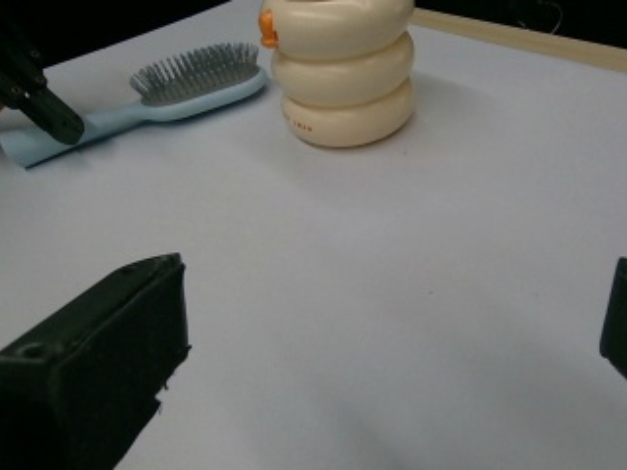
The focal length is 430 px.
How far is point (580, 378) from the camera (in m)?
0.17
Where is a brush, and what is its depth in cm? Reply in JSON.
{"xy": [208, 77], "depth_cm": 37.5}
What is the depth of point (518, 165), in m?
0.28
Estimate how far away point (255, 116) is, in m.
0.37
